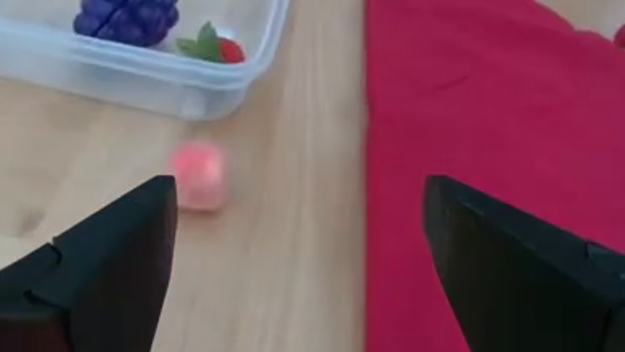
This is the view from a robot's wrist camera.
Is the pink ball at column 196, row 158 sitting left or right of the fingertips?
A. right
B. left
B
What's the sideways correction so the jaws line up with the purple fruit at column 129, row 5?
A. 8 centimetres to the right
B. 8 centimetres to the left
B
Could you estimate how far the purple fruit at column 129, row 5 is from the camera?
A. 27 centimetres
B. 70 centimetres
C. 44 centimetres
D. 17 centimetres
A
What is the depth gap between the gripper fingertips and the pink ball at column 196, row 158, along the approach direction only?
A. 11 centimetres
B. 3 centimetres
C. 5 centimetres
A
